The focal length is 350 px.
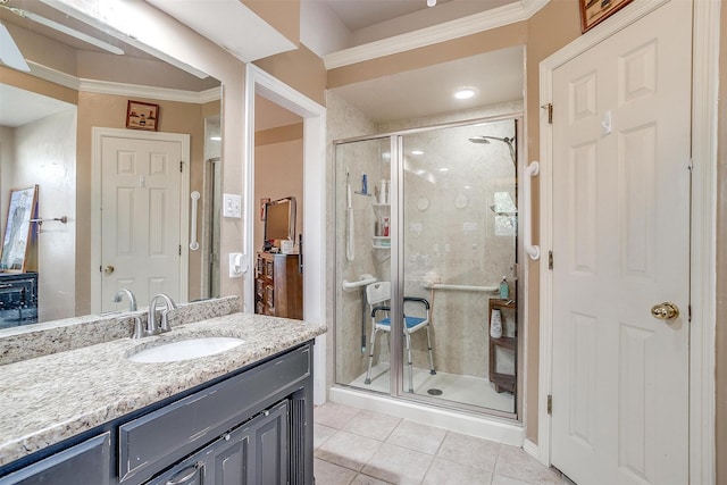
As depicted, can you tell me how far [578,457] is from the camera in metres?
1.73

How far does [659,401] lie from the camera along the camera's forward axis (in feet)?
4.57

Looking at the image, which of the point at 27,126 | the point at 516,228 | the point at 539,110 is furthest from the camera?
the point at 516,228

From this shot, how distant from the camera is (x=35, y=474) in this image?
2.11 feet

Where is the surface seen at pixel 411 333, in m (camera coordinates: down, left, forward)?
(0.73, -0.39, 2.80)

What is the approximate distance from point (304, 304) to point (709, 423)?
7.41 feet

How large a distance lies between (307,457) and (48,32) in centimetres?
174

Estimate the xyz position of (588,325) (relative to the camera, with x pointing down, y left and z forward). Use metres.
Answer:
(0.40, -1.10, 1.69)

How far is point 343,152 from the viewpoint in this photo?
279cm

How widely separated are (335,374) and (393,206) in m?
1.42

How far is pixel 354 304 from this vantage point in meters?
2.89

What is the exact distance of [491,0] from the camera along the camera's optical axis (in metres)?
2.54

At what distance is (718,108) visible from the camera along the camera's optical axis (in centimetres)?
120

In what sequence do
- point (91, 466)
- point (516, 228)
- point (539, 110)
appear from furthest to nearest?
point (516, 228)
point (539, 110)
point (91, 466)

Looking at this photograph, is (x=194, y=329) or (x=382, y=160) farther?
(x=382, y=160)

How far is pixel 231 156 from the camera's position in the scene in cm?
179

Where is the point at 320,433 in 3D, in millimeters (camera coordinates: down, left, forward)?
(1238, 276, 2256)

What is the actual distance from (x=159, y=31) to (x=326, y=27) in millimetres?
1604

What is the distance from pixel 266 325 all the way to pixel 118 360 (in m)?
0.53

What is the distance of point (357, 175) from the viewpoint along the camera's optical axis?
9.35ft

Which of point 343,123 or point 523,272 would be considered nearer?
point 523,272

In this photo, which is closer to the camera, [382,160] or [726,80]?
[726,80]

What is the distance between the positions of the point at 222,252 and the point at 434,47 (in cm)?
187
